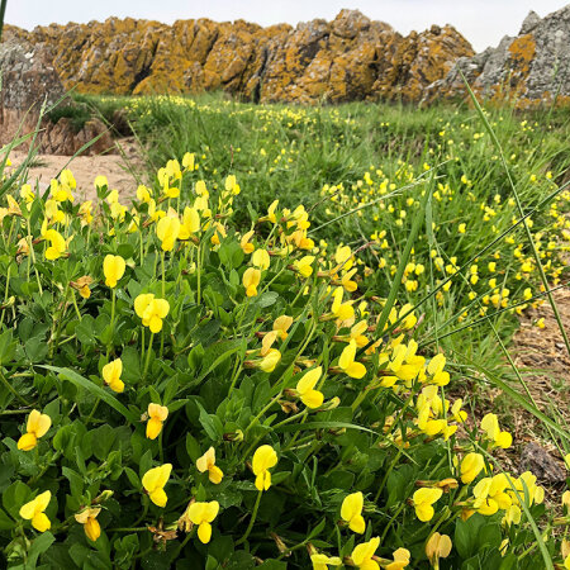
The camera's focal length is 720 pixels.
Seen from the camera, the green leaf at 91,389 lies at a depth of 14 inches.
